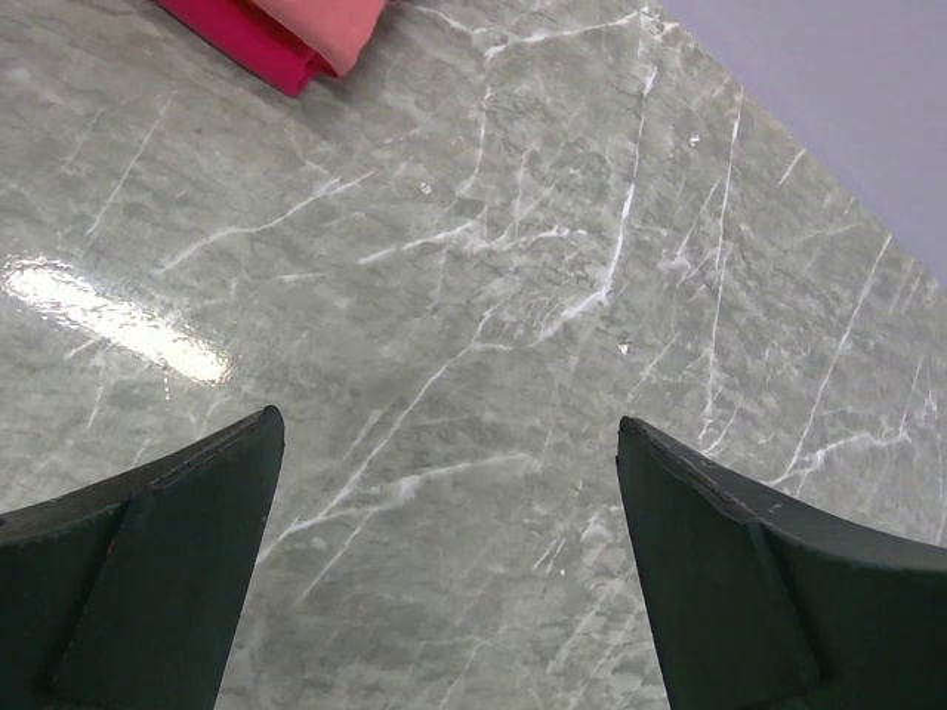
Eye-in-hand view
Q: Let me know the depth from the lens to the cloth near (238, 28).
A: 0.289 metres
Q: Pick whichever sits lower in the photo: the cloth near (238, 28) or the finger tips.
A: The finger tips
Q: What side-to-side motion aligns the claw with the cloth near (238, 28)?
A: Left by 0.114 metres
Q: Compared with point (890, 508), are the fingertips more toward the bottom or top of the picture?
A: Top
